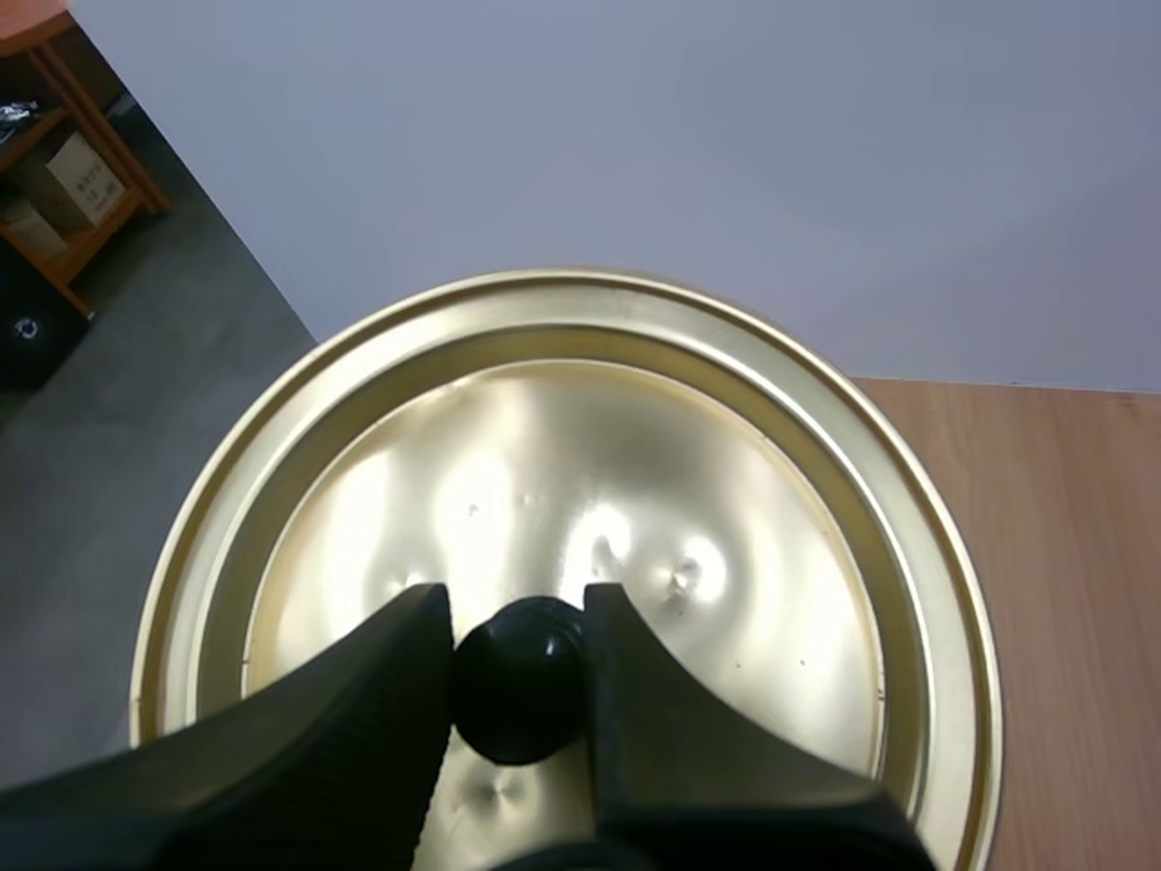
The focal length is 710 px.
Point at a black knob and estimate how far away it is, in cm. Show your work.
Location: (521, 681)
Endpoints: (517, 601), (517, 764)
Size in pixels = 764 - 601 = 163 px
True size ≈ 2.6 cm
Distance from the camera = focal length * true size / size in pixels = 710 * 2.6 / 163 = 11.3 cm
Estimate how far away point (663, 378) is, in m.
0.151
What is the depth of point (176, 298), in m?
2.053
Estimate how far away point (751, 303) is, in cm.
50.9
